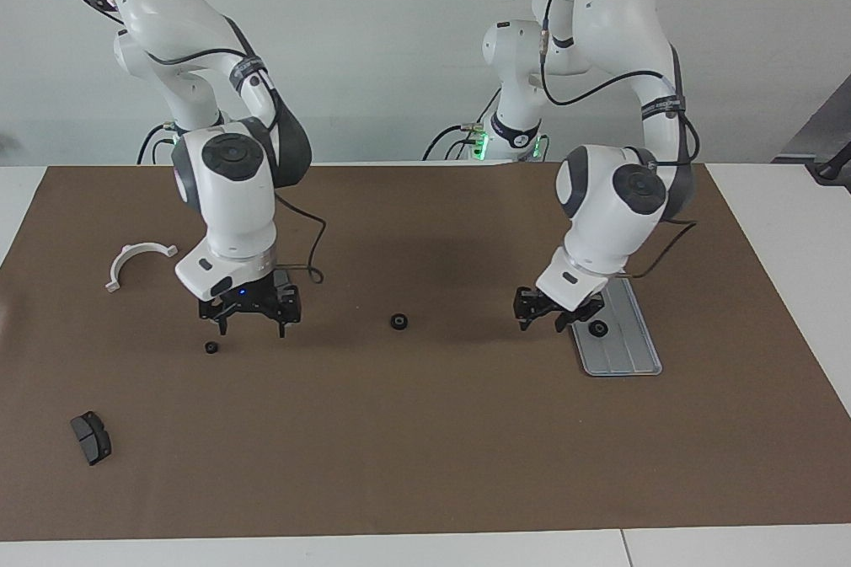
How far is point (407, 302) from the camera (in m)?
1.019
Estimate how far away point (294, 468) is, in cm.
83.2
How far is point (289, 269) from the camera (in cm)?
105.8
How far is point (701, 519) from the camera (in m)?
0.804
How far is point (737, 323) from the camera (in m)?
1.010
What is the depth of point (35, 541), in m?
0.768
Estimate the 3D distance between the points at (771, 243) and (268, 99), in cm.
112.3
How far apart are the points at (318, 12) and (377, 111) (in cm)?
42.8
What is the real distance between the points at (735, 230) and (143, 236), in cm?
129.4
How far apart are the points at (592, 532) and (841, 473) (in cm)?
44.6
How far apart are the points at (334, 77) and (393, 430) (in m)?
1.299
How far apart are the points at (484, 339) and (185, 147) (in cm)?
62.8
